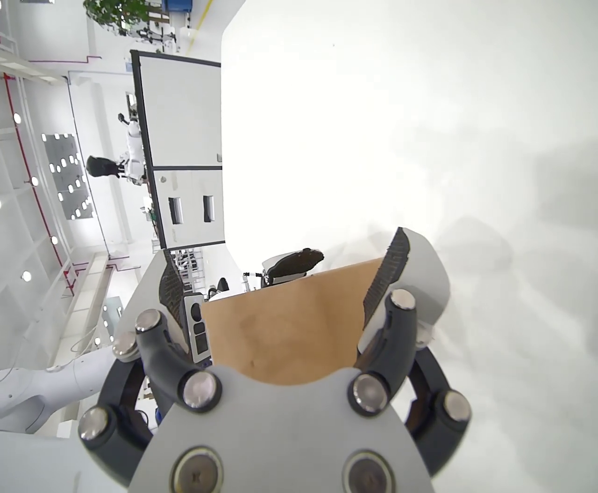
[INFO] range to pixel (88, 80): 4.3 metres
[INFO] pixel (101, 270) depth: 5.4 metres
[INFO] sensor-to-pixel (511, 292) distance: 0.1 metres
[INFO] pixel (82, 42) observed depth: 4.1 metres
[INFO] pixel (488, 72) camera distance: 0.1 metres
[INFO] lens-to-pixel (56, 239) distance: 4.9 metres
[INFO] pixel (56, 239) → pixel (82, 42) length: 4.3 metres
